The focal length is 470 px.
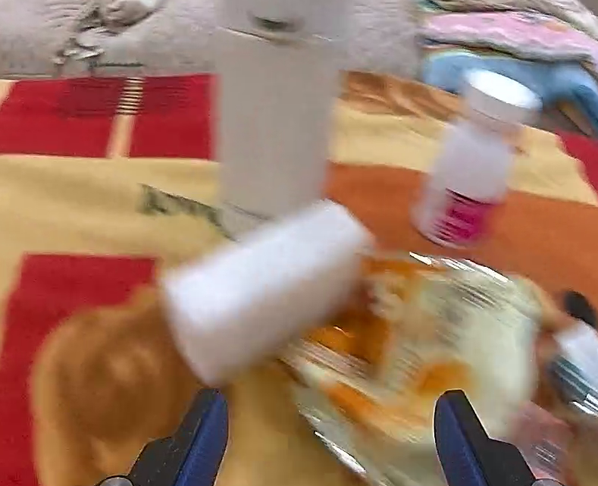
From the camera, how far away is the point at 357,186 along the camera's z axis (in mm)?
315

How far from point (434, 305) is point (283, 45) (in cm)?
12.8

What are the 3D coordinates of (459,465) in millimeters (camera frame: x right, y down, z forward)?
(35, 49, 90)

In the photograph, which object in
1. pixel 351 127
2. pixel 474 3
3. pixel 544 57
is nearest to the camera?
pixel 351 127

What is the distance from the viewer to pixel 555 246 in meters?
0.299

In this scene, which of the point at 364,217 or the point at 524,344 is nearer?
the point at 524,344

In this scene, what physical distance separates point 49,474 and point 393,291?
18.0 cm

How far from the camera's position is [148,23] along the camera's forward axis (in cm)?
89.7

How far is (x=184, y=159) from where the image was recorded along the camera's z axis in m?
0.313

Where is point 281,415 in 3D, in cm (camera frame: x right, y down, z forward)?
(-0.8, 7.7, 20.0)

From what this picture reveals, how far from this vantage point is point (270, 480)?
17.8cm

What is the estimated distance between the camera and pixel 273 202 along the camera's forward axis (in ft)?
0.826

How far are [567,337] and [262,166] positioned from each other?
180 mm

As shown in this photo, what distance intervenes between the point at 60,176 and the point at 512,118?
289mm

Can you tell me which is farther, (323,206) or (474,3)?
(474,3)

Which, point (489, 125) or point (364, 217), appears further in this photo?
point (364, 217)

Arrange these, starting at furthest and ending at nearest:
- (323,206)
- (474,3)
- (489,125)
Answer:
(474,3) → (489,125) → (323,206)

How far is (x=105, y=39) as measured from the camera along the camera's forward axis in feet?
2.947

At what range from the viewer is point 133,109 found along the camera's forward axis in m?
0.368

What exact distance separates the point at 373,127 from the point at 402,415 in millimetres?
269

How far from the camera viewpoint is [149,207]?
27.9 cm

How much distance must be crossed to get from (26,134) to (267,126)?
0.240 meters

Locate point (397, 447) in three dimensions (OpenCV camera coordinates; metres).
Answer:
(0.032, 0.067, 0.141)
